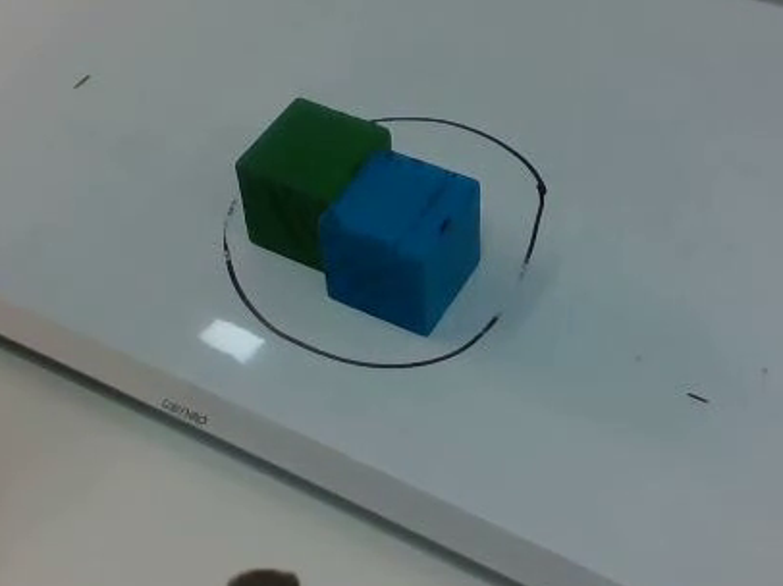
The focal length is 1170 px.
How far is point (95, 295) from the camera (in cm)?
52.6
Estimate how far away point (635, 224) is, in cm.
53.0
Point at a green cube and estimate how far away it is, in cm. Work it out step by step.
Location: (297, 168)
Opposite edges: (262, 245), (337, 112)
Size in the image = √((337 - 262)² + (245 - 112)²) = 153 px
Physical size ≈ 6.7 cm
Distance from the camera = focal length × physical size / size in the image = 1170 × 6.7 / 153 = 51.2 cm
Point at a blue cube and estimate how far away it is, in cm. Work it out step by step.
Location: (400, 236)
Opposite edges: (371, 313), (430, 164)
Size in the image = √((430 - 371)² + (313 - 164)²) = 160 px
Physical size ≈ 6.7 cm
Distance from the camera = focal length × physical size / size in the image = 1170 × 6.7 / 160 = 49.0 cm
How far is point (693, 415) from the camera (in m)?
0.460
